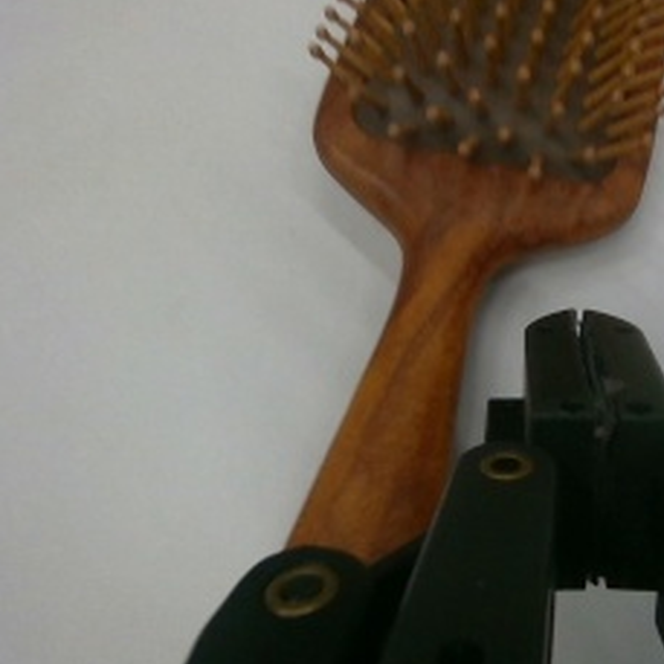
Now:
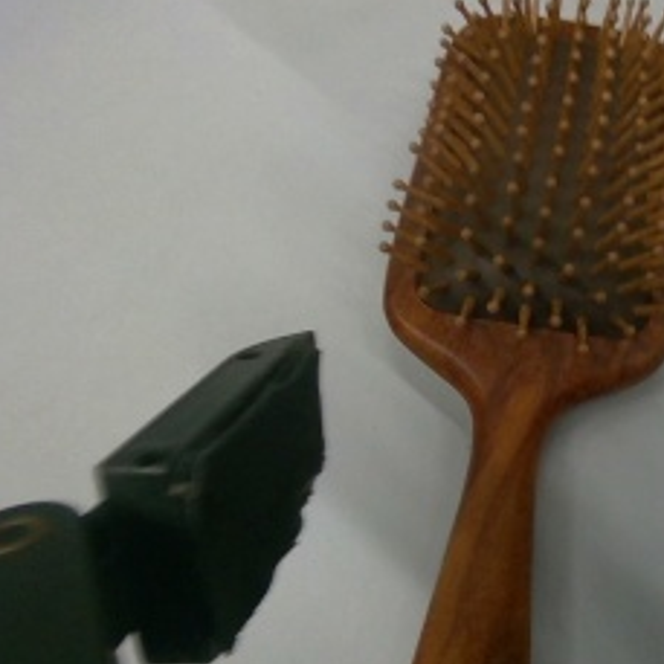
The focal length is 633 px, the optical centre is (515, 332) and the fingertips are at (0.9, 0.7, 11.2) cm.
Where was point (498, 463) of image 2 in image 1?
[426, 299]
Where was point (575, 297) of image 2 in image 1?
[532, 134]
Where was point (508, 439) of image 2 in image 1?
[441, 275]
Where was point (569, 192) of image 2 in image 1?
[526, 23]
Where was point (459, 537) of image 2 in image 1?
[371, 377]
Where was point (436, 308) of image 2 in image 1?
[371, 134]
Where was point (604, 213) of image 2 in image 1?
[564, 43]
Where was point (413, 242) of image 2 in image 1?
[356, 60]
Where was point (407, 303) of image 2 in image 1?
[339, 126]
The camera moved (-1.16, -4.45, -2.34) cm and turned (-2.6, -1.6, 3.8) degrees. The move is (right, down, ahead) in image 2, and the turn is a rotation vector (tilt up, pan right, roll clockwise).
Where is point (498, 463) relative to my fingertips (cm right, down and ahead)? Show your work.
Match in image 1: (426, 299)
Lens distortion: small
Corrected for the turn = (426, 299) rotated by (2.6, 1.6, -3.8) degrees = (441, 276)
Parallax in y = 276 - 463 = -187 px
Pixels from centre = 276 - 332 = -56 px
Depth = (focal length * move down - pixels from centre * move ahead) / parallax = (633 * (-4.45) - (-56) * (-2.34)) / (-187) = (-2816.85 - 131.04) / (-187) = -2947.89 / (-187) = 15.8 cm
Right of the camera = (x - centre x) * depth / focal length = (498 - 515) * 15.8 / 633 = -0.4 cm
Down from the camera = (y - centre y) * depth / focal length = (463 - 332) * 15.8 / 633 = 3.3 cm
Offset = (right, down, depth) - fingertips = (-0.4, 3.3, 15.8) - (0.9, 0.7, 11.2) = (-1.3, 2.6, 4.6) cm
Is that point where the fingertips would close? no
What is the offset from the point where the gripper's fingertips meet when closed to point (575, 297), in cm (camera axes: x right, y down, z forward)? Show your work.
Match in image 1: (532, 134)
Lens distortion: small
Corrected for the turn = (532, 134) rotated by (2.6, 1.6, -3.8) degrees = (536, 101)
Parallax in y = 101 - 297 = -196 px
Pixels from centre = 101 - 332 = -231 px
Depth = (focal length * move down - pixels from centre * move ahead) / parallax = (633 * (-4.45) - (-231) * (-2.34)) / (-196) = (-2816.85 - 540.54) / (-196) = -3357.39 / (-196) = 17.1 cm
Right of the camera = (x - centre x) * depth / focal length = (575 - 515) * 17.1 / 633 = 1.6 cm
Down from the camera = (y - centre y) * depth / focal length = (297 - 332) * 17.1 / 633 = -0.9 cm
Offset = (right, down, depth) - fingertips = (1.6, -0.9, 17.1) - (0.9, 0.7, 11.2) = (0.7, -1.6, 5.9) cm
Is that point where the fingertips would close? no
